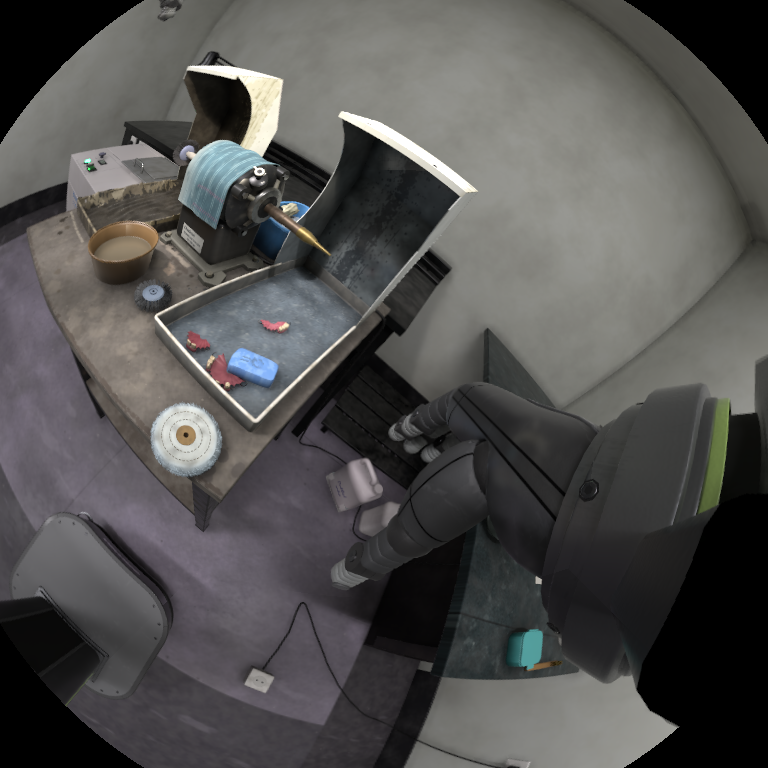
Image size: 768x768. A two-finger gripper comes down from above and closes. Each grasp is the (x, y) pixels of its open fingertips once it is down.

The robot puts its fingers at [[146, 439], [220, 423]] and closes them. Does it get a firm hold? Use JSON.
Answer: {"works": true}

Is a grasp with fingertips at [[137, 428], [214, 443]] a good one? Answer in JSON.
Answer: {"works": false, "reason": "finger_hits_object"}

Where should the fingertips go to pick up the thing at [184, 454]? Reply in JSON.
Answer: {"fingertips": [[147, 440], [225, 440]]}

